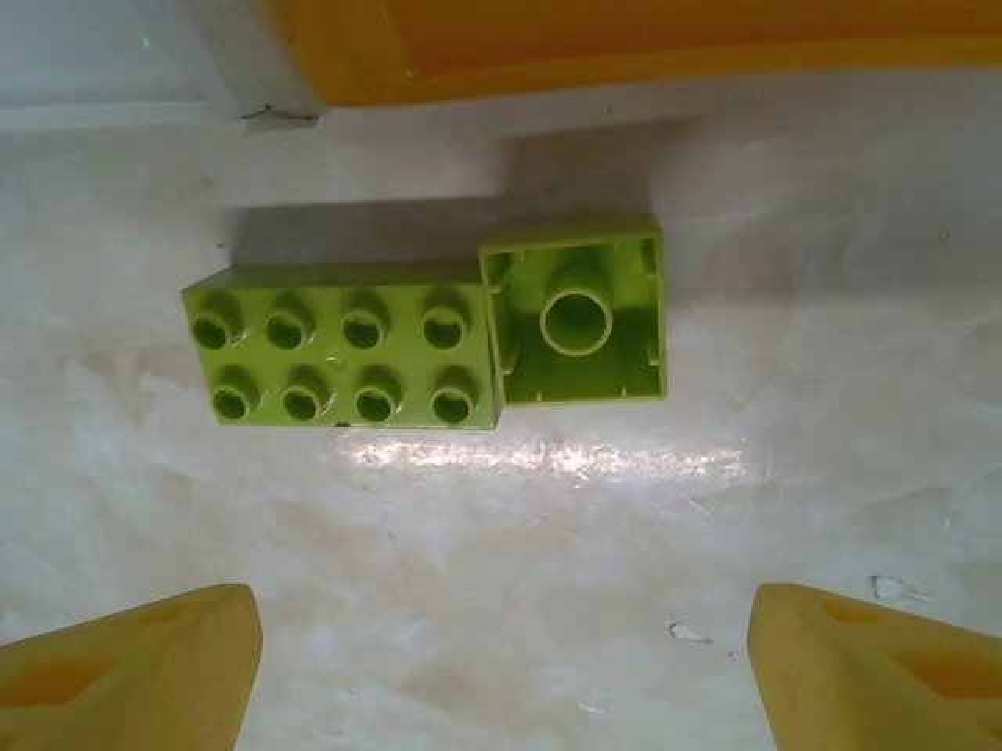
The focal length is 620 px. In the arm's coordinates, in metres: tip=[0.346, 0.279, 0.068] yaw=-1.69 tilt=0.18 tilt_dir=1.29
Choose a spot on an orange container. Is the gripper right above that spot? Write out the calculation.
Orange container: at (625, 39)
Going straight down, the gripper lands at: (546, 428)
Offset right in the image: about 0.013 m
Offset up in the image: about 0.079 m
Image right, in the arm's axes = (cos(yaw), sin(yaw)) = (cos(-1.69), sin(-1.69)) = (-0.119, -0.993)
Image up, in the arm's axes = (-sin(yaw), cos(yaw)) = (0.993, -0.119)
Move = offset right * image right + offset up * image up = 0.013 * (-0.119, -0.993) + 0.079 * (0.993, -0.119) = (0.077, -0.022) m
New position = tip + move = (0.346, 0.279) + (0.077, -0.022) = (0.423, 0.257) m
Length of the move = sqrt(0.077^2 + (-0.022)^2) = 0.080 m
Lined up (within 0.02 m)? 0.080 >= 0.02, so no
